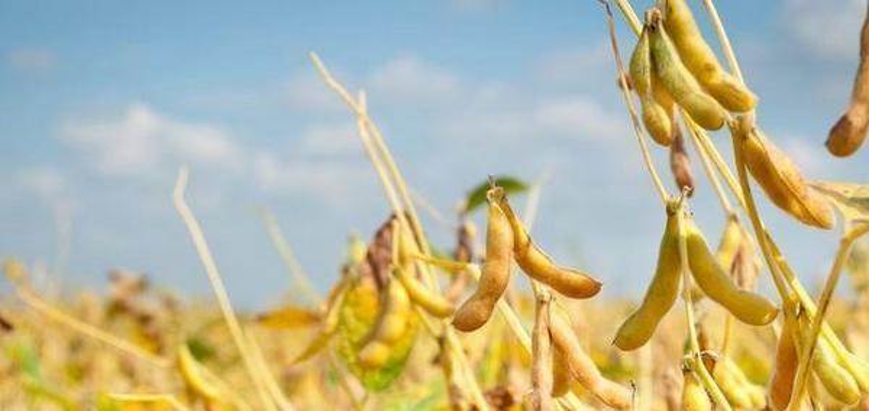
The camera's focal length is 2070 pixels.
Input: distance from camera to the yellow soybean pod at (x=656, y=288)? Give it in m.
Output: 0.647 metres
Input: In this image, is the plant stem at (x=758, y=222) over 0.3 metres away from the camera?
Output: Yes
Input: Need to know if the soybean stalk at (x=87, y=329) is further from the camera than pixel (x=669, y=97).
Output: Yes
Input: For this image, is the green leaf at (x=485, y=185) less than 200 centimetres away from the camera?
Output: Yes
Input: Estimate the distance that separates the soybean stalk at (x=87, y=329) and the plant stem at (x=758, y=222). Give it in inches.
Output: 18.5 inches
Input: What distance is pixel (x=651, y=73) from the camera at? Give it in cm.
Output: 64.3 centimetres
